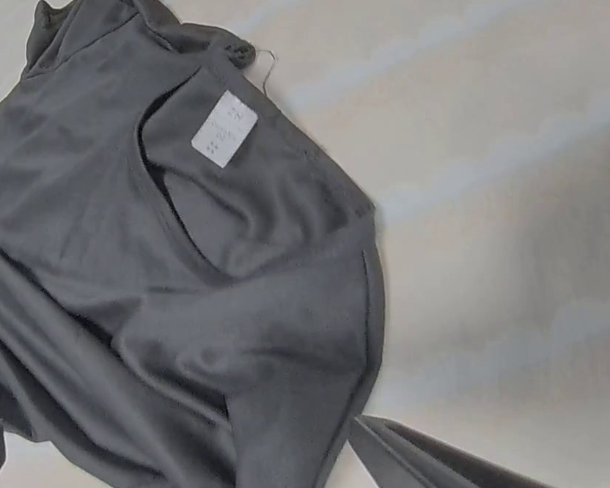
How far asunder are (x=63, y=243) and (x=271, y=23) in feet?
0.65

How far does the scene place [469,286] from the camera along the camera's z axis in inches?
6.39

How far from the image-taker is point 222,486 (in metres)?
0.14

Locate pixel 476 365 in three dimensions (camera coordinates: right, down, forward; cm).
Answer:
(7.2, 4.7, 15.4)

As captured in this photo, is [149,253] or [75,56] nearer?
[149,253]

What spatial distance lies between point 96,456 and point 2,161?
0.886 ft

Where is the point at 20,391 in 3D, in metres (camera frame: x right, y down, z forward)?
(-0.179, 0.102, 0.190)

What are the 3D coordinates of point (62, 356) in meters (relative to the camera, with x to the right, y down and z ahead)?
(-0.140, 0.070, 0.190)

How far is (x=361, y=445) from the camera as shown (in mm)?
92

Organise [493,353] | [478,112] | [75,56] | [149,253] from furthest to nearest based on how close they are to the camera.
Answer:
[75,56] → [149,253] → [478,112] → [493,353]

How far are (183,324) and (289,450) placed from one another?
77 millimetres

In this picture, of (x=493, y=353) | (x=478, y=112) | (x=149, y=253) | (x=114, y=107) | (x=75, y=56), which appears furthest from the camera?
(x=75, y=56)

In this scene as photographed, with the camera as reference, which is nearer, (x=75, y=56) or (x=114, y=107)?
(x=114, y=107)

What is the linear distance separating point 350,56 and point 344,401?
17.0cm

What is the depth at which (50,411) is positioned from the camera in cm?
18.4

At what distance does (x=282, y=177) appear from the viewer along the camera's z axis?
0.18m

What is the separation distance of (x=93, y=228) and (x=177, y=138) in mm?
77

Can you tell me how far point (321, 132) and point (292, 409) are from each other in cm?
13.2

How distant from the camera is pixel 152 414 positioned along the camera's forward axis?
0.541 feet

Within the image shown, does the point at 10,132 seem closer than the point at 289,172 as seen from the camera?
No

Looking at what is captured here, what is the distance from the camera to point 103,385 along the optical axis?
175mm

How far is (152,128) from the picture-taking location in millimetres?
200

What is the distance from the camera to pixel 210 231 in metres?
0.19
